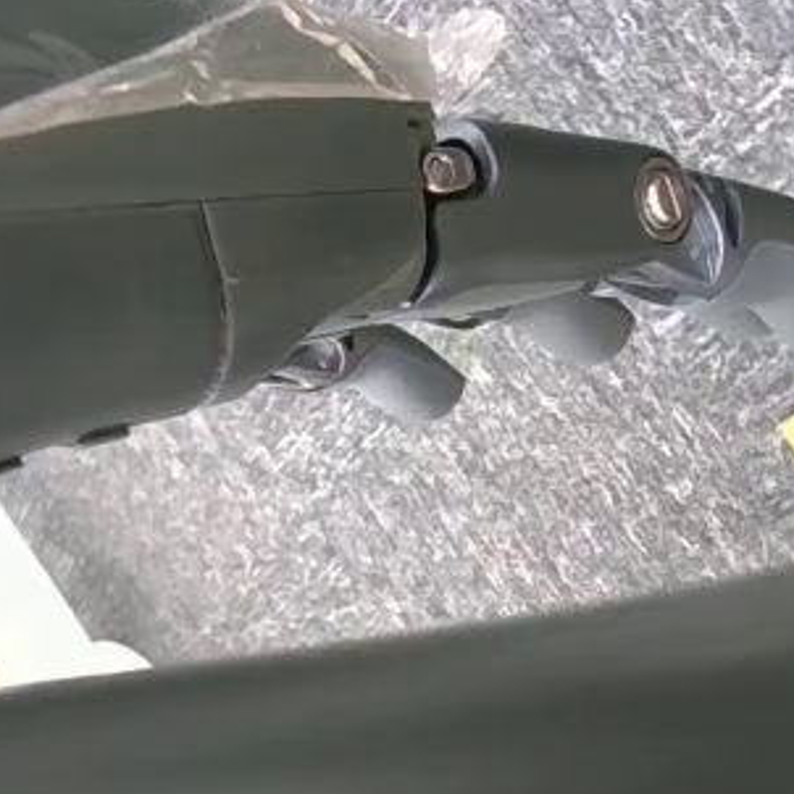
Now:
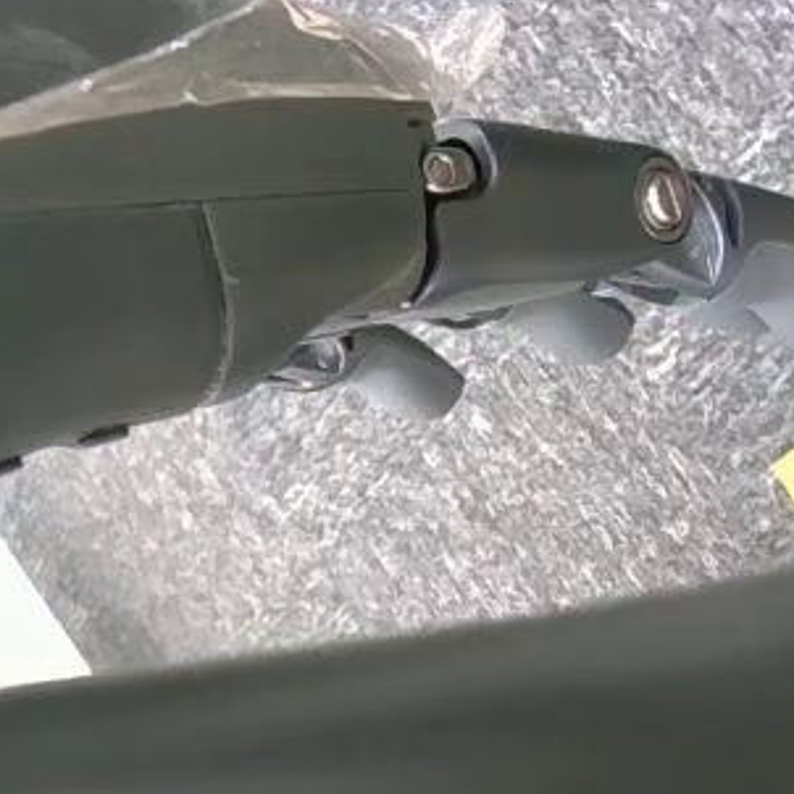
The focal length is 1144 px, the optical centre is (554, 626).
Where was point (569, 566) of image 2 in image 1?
[568, 524]
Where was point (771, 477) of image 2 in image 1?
[778, 437]
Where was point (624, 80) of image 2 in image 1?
[639, 19]
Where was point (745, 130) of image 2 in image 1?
[764, 75]
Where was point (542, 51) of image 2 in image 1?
out of view
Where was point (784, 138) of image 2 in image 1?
out of view
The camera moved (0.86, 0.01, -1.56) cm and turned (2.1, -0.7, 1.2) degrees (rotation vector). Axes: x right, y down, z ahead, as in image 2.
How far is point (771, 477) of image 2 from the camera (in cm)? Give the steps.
Match in image 1: (778, 437)
Lens distortion: small
Without the rotation = (778, 437) rotated by (-2.1, 0.7, -1.2) degrees = (788, 475)
Parallax in x = 788 − 771 = 17 px
Pixels from centre = 788 − 554 = 234 px
Depth = (focal length × move right − pixels from centre × move ahead) ÷ parallax = (1144 × 0.86 − 234 × (-1.56)) ÷ 17 = (983.84 − (-365.04)) ÷ 17 = 1348.88 ÷ 17 = 79.3 cm
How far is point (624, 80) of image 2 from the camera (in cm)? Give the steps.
Match in image 1: (639, 19)
Lens distortion: small
Without the rotation = (639, 19) rotated by (-2.1, 0.7, -1.2) degrees = (639, 69)
Parallax in x = 639 − 624 = 15 px
Pixels from centre = 639 − 554 = 85 px
Depth = (focal length × move right − pixels from centre × move ahead) ÷ parallax = (1144 × 0.86 − 85 × (-1.56)) ÷ 15 = (983.84 − (-132.6)) ÷ 15 = 1116.44 ÷ 15 = 74.4 cm
